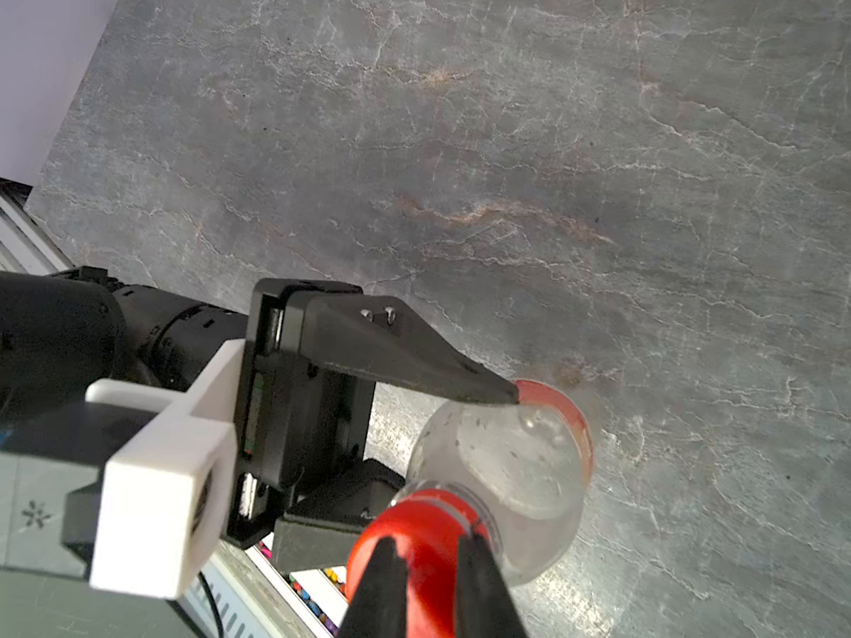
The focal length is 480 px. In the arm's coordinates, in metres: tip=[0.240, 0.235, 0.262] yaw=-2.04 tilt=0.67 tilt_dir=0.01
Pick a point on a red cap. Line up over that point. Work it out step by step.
Red cap: pixel (427, 589)
Going straight down, the gripper lands at: (429, 567)
Offset right in the image ≈ 0.000 m
Offset up in the image ≈ -0.003 m
Image right, in the arm's axes = (cos(yaw), sin(yaw)) = (cos(-2.04), sin(-2.04)) = (-0.452, -0.892)
Image up, in the arm's axes = (-sin(yaw), cos(yaw)) = (0.892, -0.452)
Move = offset right × image right + offset up × image up = 0.000 × (-0.452, -0.892) + (-0.003) × (0.892, -0.452) = (-0.003, 0.001) m
Goal = tip + move = (0.240, 0.235) + (-0.003, 0.001) = (0.237, 0.236) m
Distance to move = √((-0.003)² + 0.001²) = 0.003 m
Lined up before moving (within 0.02 m)? 0.003 < 0.02, so yes
